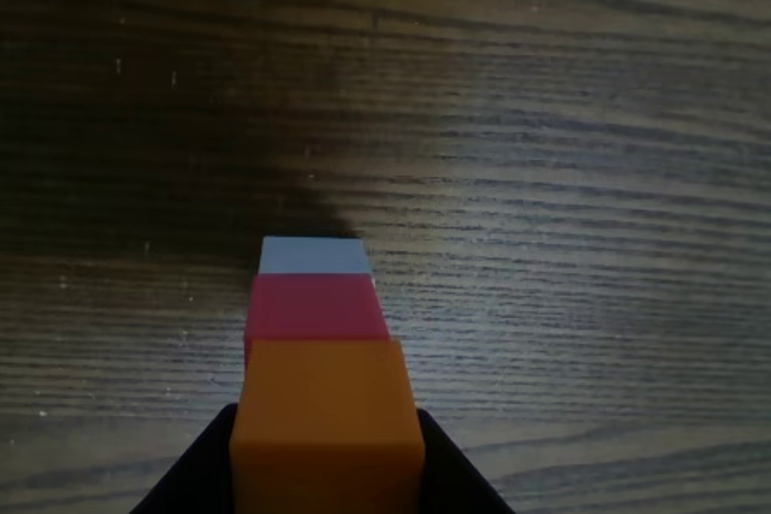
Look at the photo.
Seen from my wrist camera, is the plain orange cube at column 326, row 406 above or below my line, and how far?
1.7 cm up
Seen from my wrist camera, is the pale grey cube at column 310, row 257 above or below my line, and how far?
1.1 cm up
Seen from my wrist camera, is the red cube at column 315, row 306 above or below my line, and how far?
1.5 cm up
What lateral correction lines the TCP up with the red cube at column 315, row 306?
0.2 cm left
